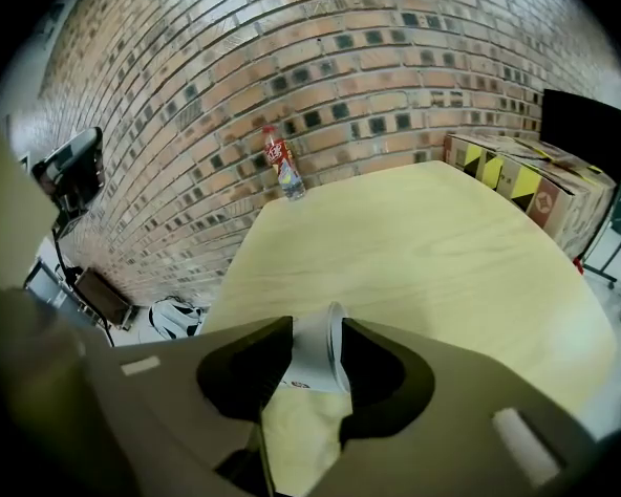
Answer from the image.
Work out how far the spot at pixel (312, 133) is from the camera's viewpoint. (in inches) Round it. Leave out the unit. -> 13
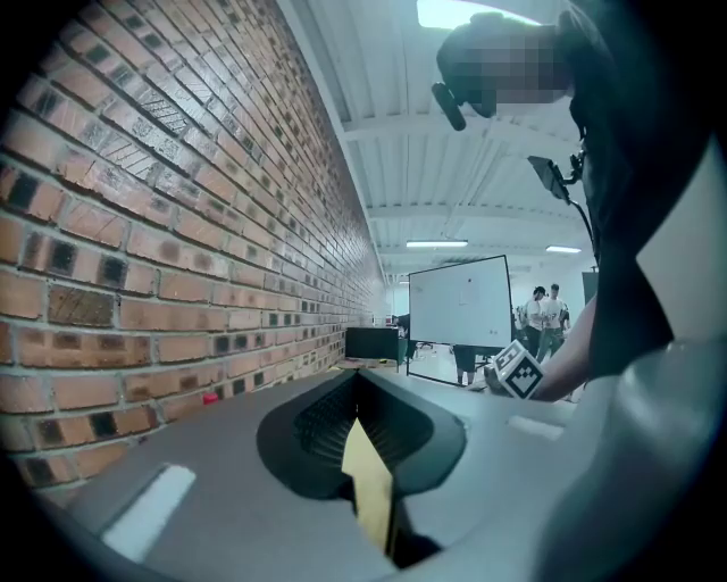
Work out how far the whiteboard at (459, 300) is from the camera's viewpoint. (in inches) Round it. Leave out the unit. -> 59
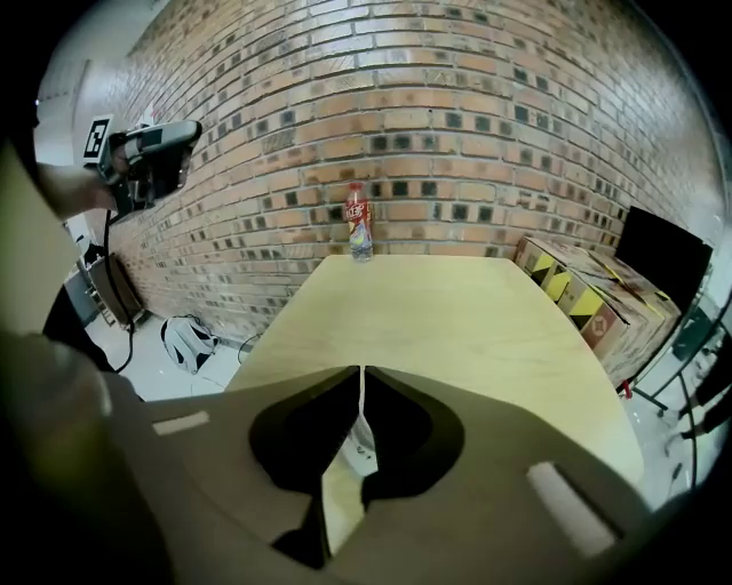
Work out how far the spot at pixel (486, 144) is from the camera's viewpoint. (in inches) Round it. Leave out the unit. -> 11
